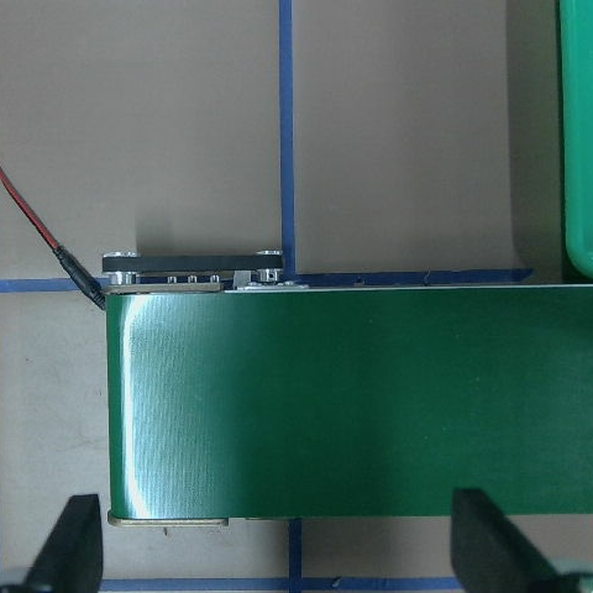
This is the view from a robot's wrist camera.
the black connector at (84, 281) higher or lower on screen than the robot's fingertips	higher
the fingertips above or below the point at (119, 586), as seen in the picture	above
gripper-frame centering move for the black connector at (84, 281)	12 cm to the left, then 4 cm up
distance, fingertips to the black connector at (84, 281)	32 cm
